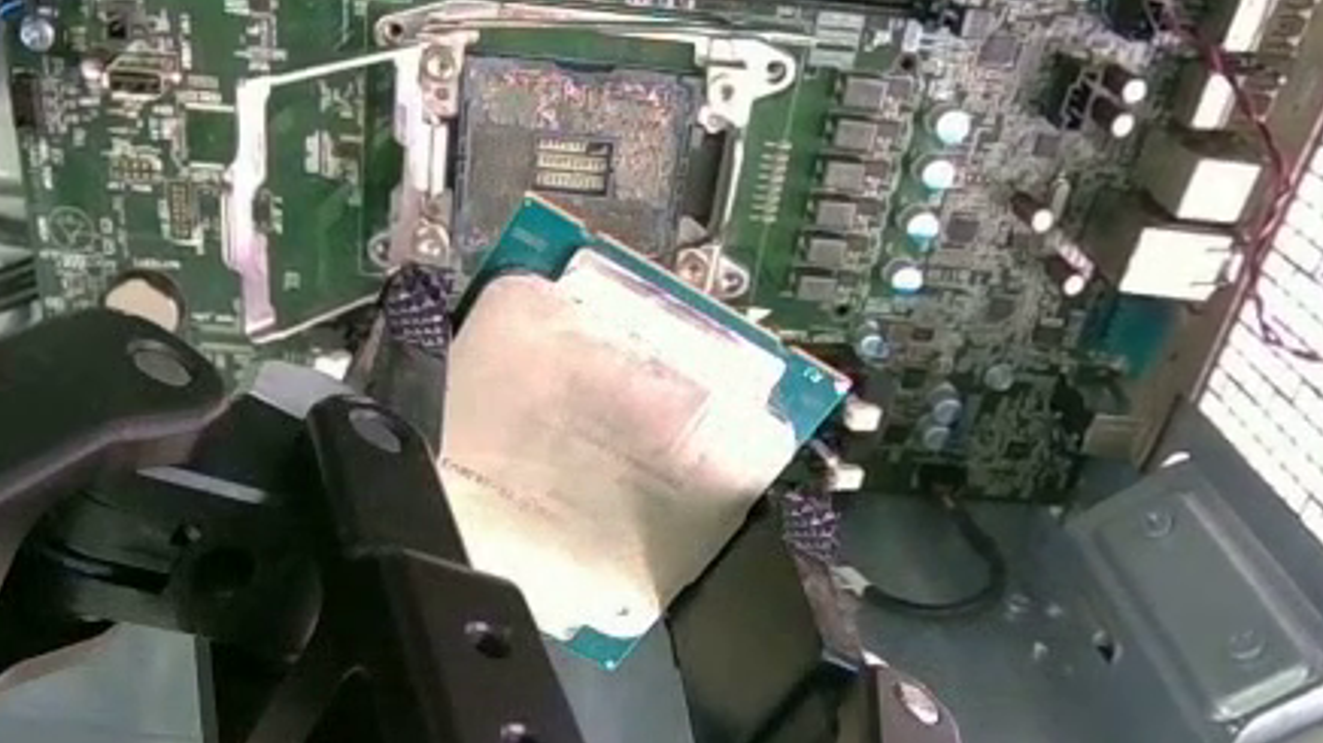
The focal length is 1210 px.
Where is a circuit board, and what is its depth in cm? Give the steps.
Location: (329, 34)
Edge pixels: (25, 154), (1130, 154)
Size in the image = 1130 − 25 = 1105 px
True size ≈ 28.3 cm
Distance from the camera = focal length × true size ÷ size in the image = 1210 × 28.3 ÷ 1105 = 31.0 cm
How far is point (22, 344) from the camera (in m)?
0.097
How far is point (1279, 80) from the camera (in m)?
0.276
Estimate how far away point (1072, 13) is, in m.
0.284
